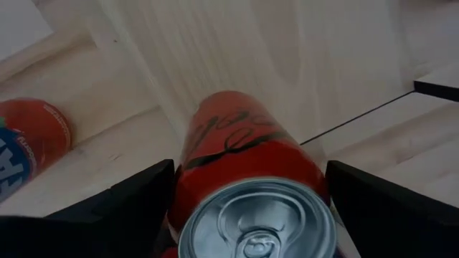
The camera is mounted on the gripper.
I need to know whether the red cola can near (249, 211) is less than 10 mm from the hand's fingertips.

no

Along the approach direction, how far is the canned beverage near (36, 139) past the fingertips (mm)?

69 mm

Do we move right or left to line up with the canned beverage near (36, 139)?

left

